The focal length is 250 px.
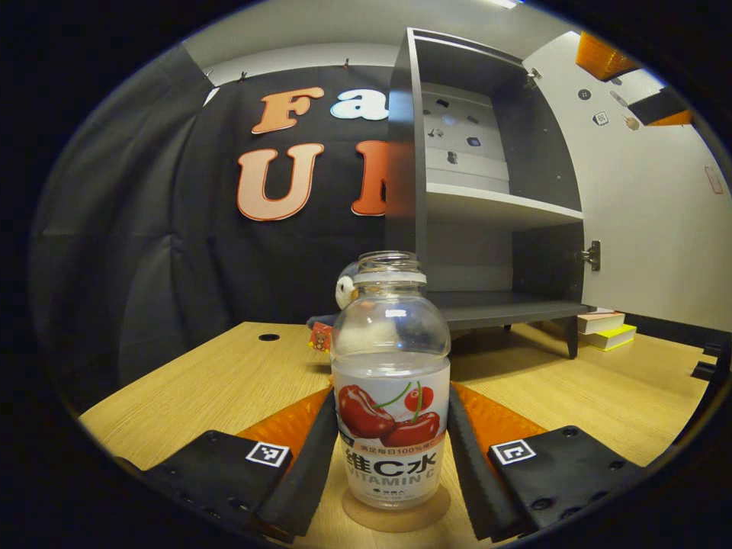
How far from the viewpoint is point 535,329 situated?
579 mm

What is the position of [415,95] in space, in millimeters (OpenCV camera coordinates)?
(70, -329, 287)

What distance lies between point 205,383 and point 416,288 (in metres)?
0.432

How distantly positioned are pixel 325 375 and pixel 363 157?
0.736 meters

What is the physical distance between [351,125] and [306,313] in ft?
2.539

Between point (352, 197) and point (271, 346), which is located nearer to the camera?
point (271, 346)

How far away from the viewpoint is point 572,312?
316 millimetres

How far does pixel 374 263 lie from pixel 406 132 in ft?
1.179

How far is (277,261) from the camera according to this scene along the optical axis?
749mm

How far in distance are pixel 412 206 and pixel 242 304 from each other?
702 mm

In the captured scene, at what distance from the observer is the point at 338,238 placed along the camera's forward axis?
0.744m

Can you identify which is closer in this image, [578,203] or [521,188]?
[578,203]

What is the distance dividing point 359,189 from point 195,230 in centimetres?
61.5

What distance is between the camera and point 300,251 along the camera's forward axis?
749mm

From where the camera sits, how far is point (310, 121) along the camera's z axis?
2.423ft

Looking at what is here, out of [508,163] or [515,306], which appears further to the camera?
[508,163]

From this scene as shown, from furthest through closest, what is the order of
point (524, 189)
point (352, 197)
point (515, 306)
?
point (352, 197)
point (524, 189)
point (515, 306)

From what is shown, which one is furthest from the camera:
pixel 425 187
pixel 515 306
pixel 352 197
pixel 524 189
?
pixel 352 197

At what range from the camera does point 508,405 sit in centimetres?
26.2

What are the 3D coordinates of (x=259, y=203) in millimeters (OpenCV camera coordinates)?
(-364, -268, 739)

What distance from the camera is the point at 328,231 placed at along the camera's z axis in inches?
29.24

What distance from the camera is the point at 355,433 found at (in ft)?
0.319

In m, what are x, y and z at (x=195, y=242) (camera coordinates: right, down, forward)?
(-0.624, -0.130, 0.724)
